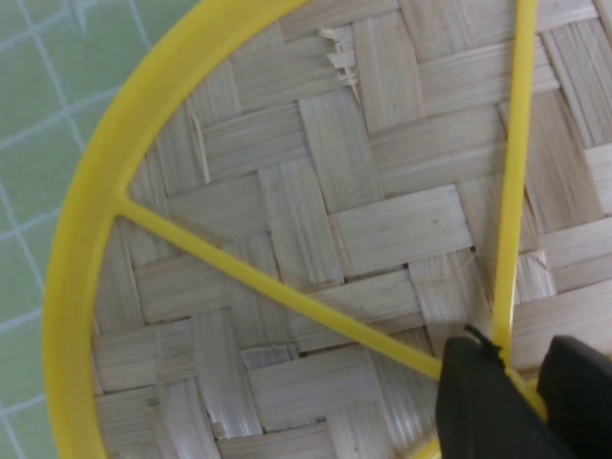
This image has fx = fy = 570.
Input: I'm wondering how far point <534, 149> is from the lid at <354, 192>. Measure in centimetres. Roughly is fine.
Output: About 4 centimetres, straight-line.
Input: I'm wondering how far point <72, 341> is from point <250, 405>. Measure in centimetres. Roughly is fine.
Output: About 5 centimetres, straight-line.
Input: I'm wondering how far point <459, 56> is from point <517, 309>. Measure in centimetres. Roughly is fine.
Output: About 6 centimetres, straight-line.
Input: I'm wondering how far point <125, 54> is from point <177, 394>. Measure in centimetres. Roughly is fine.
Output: About 9 centimetres, straight-line.
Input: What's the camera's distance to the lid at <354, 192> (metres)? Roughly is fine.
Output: It's 0.14 metres away.
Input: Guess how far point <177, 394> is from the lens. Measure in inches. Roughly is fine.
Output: About 6 inches from the camera.
